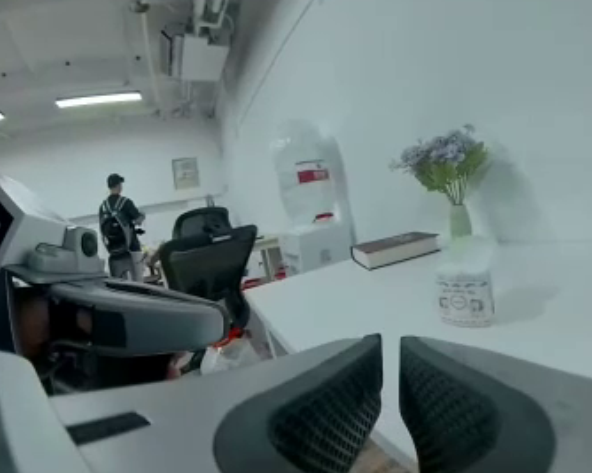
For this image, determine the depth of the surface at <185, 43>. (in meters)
2.767
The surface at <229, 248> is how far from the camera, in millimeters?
1503
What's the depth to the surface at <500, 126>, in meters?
0.528
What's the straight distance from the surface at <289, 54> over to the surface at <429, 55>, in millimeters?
1410
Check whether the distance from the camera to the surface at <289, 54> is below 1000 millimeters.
No
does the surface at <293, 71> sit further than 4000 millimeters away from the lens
No
